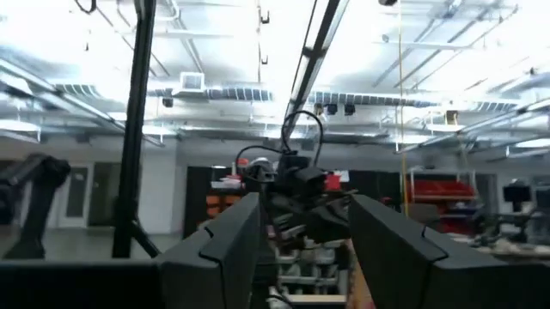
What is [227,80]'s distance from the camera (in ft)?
13.087

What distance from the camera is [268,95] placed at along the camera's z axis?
4.224 meters

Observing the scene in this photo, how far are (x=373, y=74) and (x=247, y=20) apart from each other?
1.877 meters

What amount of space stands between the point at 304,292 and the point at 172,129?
3.639 meters

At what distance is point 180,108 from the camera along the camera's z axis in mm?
4538

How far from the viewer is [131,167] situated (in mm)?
738

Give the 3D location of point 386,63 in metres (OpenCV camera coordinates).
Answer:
(1.449, -1.219, 3.621)

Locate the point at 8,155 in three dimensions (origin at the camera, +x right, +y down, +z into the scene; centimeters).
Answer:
(-433.1, -0.5, 445.6)

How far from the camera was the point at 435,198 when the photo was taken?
4.227m

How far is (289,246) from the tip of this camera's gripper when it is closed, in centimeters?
35.9

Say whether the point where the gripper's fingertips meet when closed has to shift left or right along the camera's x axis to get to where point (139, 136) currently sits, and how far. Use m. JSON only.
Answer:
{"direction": "left", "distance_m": 0.389}

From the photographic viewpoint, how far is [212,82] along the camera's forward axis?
158.56 inches

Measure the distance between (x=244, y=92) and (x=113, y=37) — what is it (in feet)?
5.789

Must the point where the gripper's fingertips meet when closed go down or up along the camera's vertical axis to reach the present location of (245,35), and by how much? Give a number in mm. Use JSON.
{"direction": "up", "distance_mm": 1425}

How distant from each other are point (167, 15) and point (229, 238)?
347.7cm

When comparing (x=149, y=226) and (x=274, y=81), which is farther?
(x=149, y=226)

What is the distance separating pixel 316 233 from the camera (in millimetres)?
449

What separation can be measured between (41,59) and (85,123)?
1.331 m

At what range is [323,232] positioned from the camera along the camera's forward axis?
444 millimetres

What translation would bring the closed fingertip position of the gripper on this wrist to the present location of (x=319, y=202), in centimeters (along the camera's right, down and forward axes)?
(6.4, 6.2, 36.6)

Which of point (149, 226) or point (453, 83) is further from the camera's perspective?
point (149, 226)

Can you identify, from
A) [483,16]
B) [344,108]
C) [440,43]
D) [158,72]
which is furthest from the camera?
[344,108]

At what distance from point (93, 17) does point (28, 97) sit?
211.3cm

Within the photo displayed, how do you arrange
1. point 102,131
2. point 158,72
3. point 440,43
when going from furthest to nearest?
point 102,131 → point 158,72 → point 440,43

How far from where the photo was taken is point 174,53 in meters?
3.496

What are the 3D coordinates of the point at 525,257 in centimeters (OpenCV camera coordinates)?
(199.5, 80.7, 219.8)

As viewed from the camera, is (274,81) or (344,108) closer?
(274,81)
